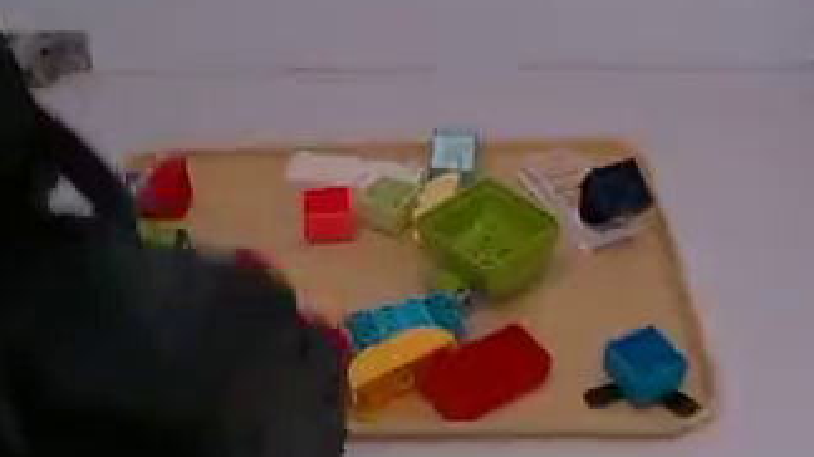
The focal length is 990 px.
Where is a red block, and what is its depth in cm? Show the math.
Location: (506, 365)
Edge pixels: (431, 400), (539, 346)
Apparent size = √((539 − 431)² + (400 − 346)²) = 121 px
Actual size ≈ 6.6 cm
Distance = focal length × actual size ÷ apparent size = 990 × 6.6 ÷ 121 = 54.0 cm
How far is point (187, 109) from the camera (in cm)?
79.4
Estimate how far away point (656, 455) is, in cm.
50.6
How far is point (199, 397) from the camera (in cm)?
18.9
